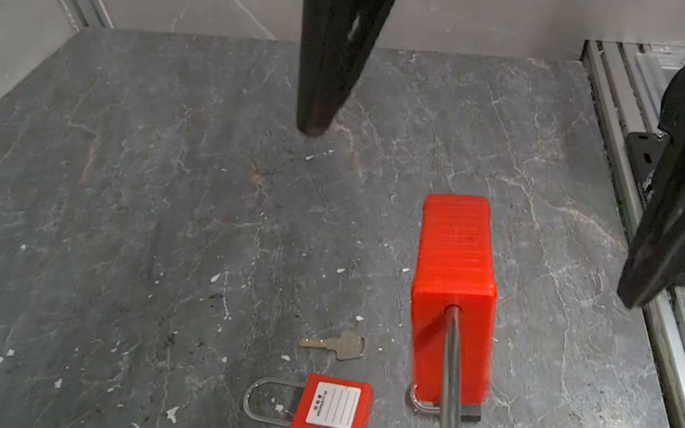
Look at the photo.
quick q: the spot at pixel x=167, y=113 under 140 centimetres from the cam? yes
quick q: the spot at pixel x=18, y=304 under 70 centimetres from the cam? yes
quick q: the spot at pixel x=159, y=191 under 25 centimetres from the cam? no
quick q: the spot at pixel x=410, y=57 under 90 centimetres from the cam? yes
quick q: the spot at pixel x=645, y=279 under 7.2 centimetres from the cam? no
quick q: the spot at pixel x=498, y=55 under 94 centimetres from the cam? yes
